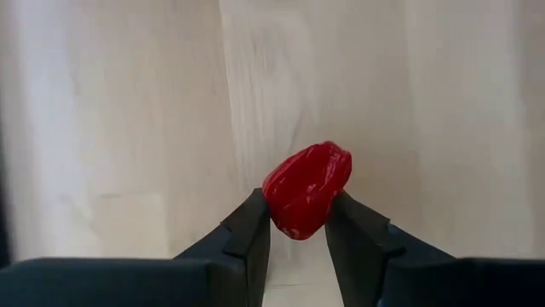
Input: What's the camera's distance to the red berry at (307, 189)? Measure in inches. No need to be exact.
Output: 4 in.
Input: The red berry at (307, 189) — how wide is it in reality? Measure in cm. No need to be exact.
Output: 2 cm.
